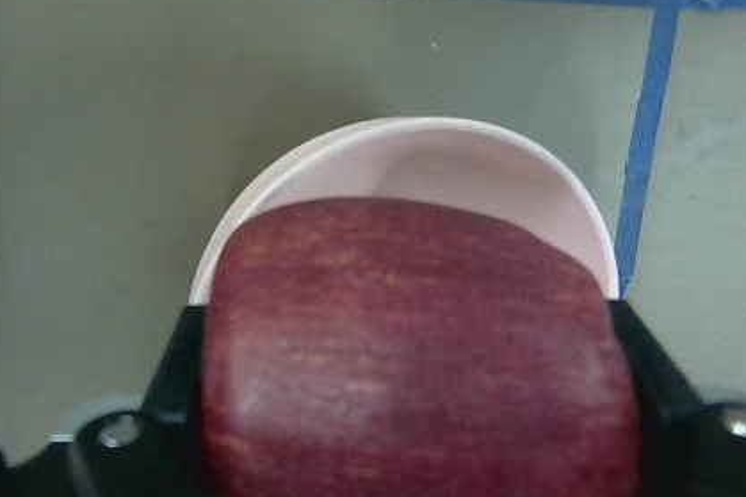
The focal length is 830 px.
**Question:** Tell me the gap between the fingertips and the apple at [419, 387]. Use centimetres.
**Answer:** Around 4.3 cm to the apple at [419, 387].

